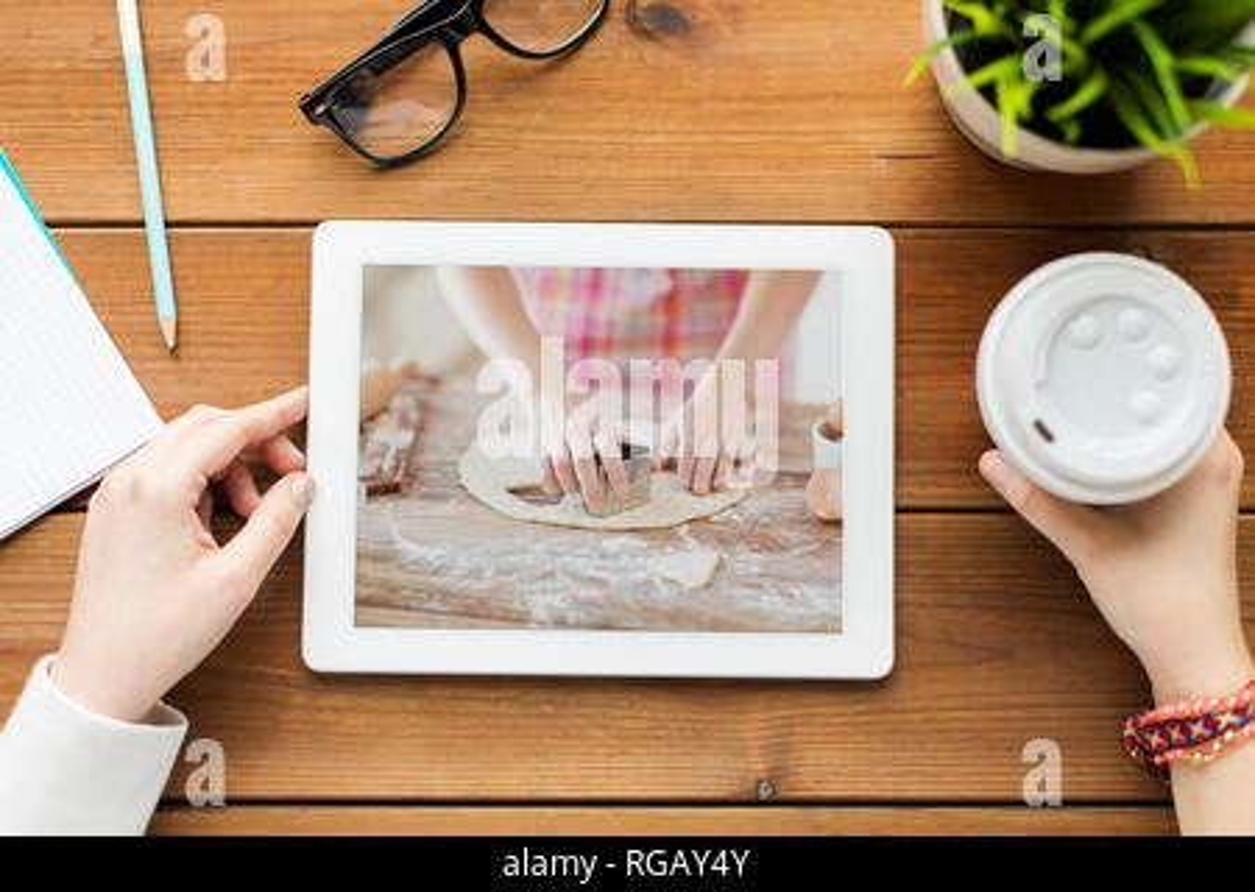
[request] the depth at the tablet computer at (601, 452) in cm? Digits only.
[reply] 55.2
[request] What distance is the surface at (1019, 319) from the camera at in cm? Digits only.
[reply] 50.1
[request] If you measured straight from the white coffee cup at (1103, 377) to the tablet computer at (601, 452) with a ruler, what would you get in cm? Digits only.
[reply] 19.4
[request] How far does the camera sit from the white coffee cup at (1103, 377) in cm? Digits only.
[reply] 49.6
